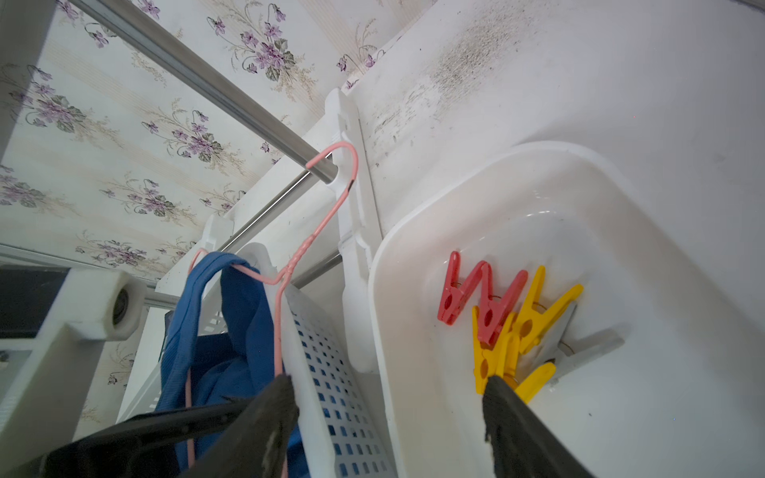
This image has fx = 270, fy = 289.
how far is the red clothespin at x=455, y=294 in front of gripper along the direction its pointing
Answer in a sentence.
The remaining forward travel before the fingers are even with the red clothespin at x=455, y=294 is 11.1 cm.
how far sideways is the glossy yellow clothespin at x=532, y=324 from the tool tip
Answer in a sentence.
The off-center distance of the glossy yellow clothespin at x=532, y=324 from the gripper centerline is 9.8 cm to the right.
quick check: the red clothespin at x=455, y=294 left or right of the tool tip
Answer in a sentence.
The side of the gripper that the red clothespin at x=455, y=294 is on is the right.
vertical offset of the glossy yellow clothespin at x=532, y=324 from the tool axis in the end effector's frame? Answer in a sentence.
The up/down move of the end effector in its own frame that lines it up with the glossy yellow clothespin at x=532, y=324 is 4.2 cm down.
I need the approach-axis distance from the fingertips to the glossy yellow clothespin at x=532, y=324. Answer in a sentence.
The gripper's remaining advance to be level with the glossy yellow clothespin at x=532, y=324 is 7.5 cm.
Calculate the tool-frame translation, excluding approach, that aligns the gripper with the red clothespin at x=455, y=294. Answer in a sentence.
To center the red clothespin at x=455, y=294 on the tool axis, the gripper moves 5.5 cm to the right and 4.6 cm down.
